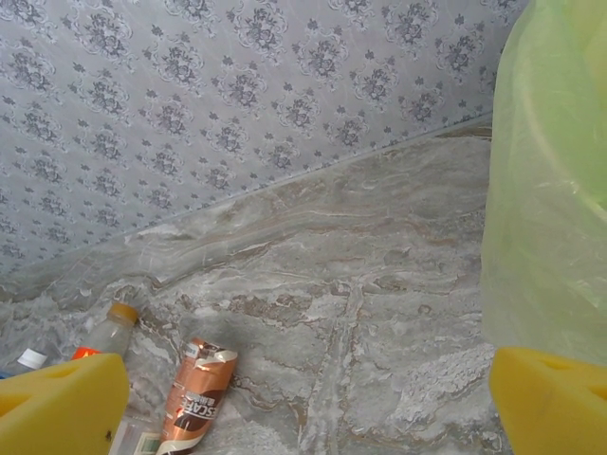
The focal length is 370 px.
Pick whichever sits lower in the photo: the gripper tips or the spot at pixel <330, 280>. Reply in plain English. The gripper tips are lower in the photo.
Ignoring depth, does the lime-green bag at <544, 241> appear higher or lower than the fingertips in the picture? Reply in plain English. In the picture, the lime-green bag at <544, 241> appears higher than the fingertips.
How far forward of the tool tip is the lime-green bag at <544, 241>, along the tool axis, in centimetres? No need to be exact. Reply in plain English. The forward distance from the fingertips along the gripper's axis to the lime-green bag at <544, 241> is 4cm.
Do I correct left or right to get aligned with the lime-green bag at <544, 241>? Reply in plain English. From the hand's current position, the lime-green bag at <544, 241> is to the right.
